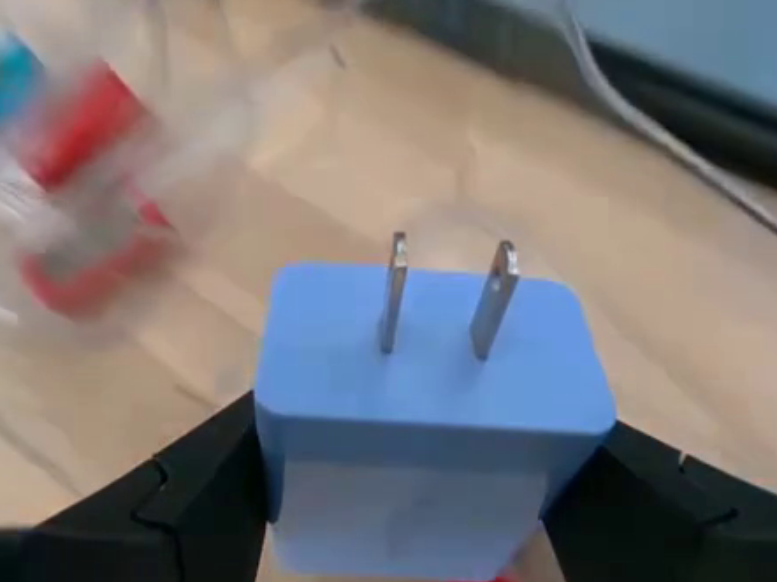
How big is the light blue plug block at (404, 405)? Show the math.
True span ~ 4.8 cm
Opposite edges: (255, 398), (615, 416)
Span in pixels = sqrt((615 - 255)**2 + (416 - 398)**2) = 360 px
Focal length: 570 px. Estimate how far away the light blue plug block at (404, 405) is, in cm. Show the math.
Depth = focal length * true span / span in pixels = 570 * 4.8 / 360 = 7.6 cm
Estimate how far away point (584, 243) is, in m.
0.227
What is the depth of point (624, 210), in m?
0.229
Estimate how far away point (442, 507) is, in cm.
9.4
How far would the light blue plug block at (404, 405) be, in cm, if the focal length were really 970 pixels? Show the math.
Depth = focal length * true span / span in pixels = 970 * 4.8 / 360 = 12.9 cm
